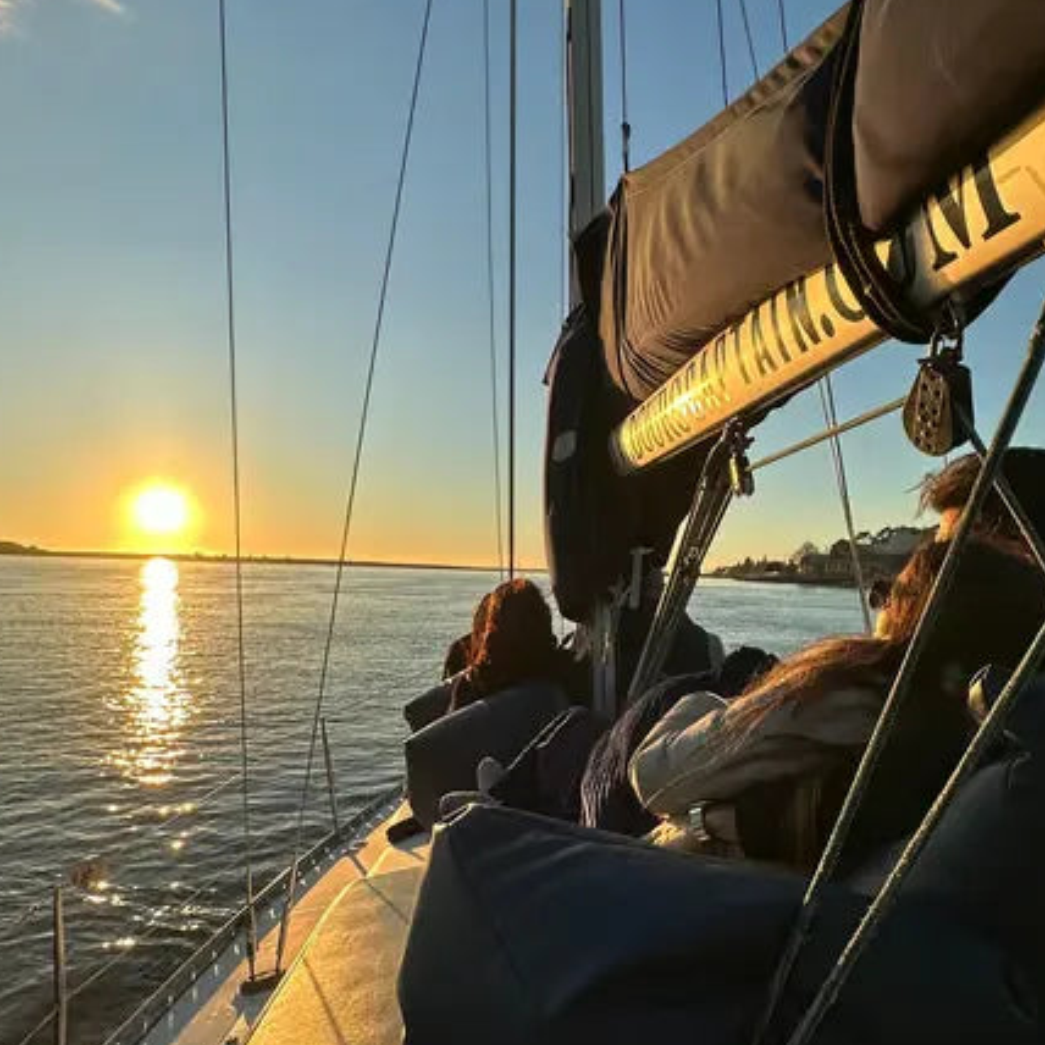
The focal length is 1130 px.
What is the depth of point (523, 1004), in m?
1.261
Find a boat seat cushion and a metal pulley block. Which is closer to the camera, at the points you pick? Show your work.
Boat seat cushion: at (682, 1012), depth ≈ 123.6 cm
Metal pulley block: at (941, 396), depth ≈ 148.0 cm
Depths: 123.6 < 148.0
Closer to the camera: boat seat cushion
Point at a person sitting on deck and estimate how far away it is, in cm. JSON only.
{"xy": [831, 721], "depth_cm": 149.6}
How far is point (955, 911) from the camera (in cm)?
123.9
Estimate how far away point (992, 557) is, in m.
1.560
